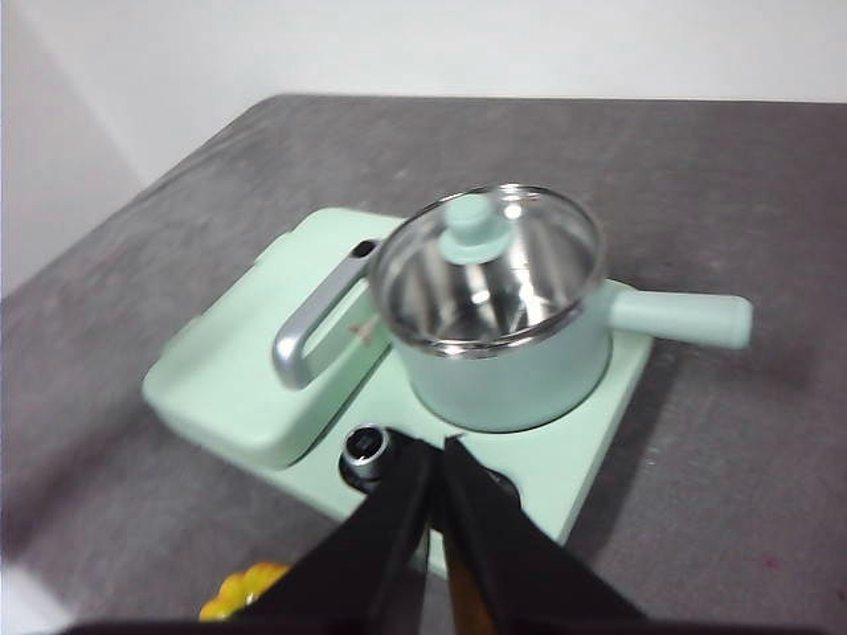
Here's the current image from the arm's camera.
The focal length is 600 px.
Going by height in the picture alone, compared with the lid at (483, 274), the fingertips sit lower.
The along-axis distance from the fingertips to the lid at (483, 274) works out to 29.1 centimetres.
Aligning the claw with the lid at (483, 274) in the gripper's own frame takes 3.4 centimetres right and 5.1 centimetres down.
